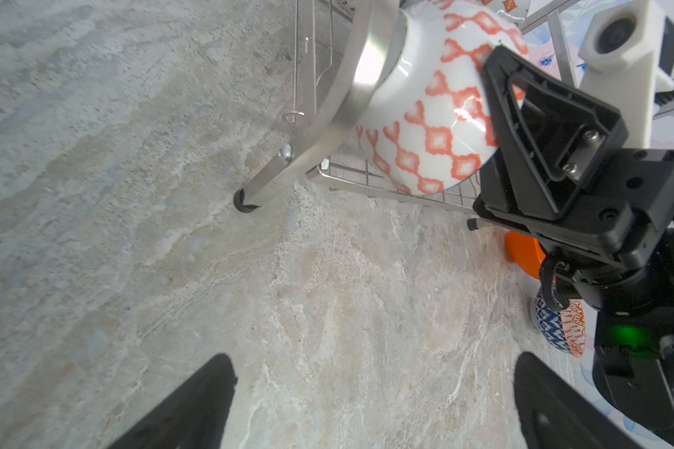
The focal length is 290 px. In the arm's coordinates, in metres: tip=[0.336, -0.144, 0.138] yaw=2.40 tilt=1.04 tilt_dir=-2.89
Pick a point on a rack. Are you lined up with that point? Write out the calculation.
Rack: pixel (367, 48)
Where the gripper would land if lowered vertically: (240, 338)
Offset right in the image ~ -0.020 m, ignoring height (the point only appears right of the landing spot because of the viewpoint)
Offset up in the image ~ 0.096 m
Image right, in the arm's axes = (cos(yaw), sin(yaw)) = (cos(2.40), sin(2.40)) = (-0.737, 0.675)
Image up, in the arm's axes = (-sin(yaw), cos(yaw)) = (-0.675, -0.737)
Move = offset right * image right + offset up * image up = -0.020 * (-0.737, 0.675) + 0.096 * (-0.675, -0.737) = (-0.050, -0.084) m
Target = tip + move = (0.336, -0.144) + (-0.050, -0.084) = (0.286, -0.228) m
Length of the move = sqrt((-0.050)**2 + (-0.084)**2) = 0.098 m
Lined up (within 0.02 m)? 0.098 >= 0.02, so no
